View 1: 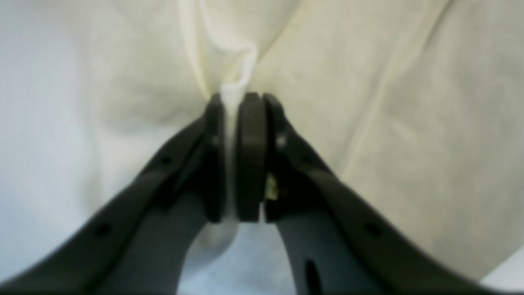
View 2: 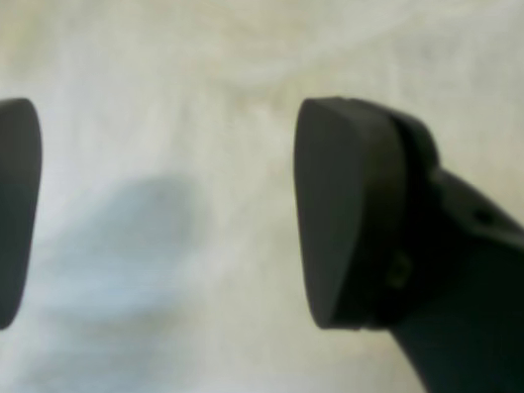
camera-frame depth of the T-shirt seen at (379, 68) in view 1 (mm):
113
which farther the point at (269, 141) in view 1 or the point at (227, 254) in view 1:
point at (227, 254) in view 1
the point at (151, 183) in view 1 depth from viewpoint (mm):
75
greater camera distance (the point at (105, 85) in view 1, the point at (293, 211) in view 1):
point at (105, 85) in view 1
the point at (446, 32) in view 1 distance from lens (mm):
109
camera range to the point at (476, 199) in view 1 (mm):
139
